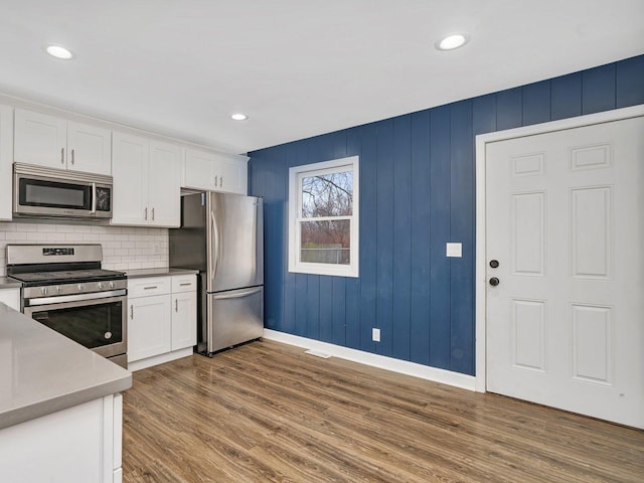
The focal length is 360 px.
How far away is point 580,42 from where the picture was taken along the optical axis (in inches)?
84.0

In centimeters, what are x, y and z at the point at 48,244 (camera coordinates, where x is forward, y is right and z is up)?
(327, -249, -2)

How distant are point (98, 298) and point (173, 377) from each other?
93 cm

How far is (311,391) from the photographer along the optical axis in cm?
288

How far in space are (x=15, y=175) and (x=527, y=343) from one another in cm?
418

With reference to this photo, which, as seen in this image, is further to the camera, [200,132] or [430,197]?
[200,132]

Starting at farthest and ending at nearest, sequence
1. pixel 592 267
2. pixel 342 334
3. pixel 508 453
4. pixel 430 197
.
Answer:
pixel 342 334
pixel 430 197
pixel 592 267
pixel 508 453

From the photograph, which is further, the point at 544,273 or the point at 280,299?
the point at 280,299

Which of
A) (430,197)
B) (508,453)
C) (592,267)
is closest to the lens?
(508,453)

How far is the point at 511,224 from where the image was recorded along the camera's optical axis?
2.78m

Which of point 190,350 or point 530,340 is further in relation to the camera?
point 190,350

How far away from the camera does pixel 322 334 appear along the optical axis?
391 cm

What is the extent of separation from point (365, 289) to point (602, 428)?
200 centimetres

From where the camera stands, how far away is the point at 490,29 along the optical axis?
6.57ft

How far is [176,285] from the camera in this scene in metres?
3.65

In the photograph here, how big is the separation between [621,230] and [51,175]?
14.1 feet

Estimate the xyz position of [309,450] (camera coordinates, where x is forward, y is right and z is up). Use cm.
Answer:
(208, -7, -121)

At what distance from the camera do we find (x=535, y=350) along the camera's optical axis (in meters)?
2.68

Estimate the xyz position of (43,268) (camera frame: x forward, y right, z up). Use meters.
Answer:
(3.22, -2.49, -0.24)

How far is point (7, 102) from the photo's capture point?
2.81 meters

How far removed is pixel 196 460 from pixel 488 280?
7.83 ft

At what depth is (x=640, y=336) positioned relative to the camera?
2.31 metres

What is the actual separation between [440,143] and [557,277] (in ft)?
4.56
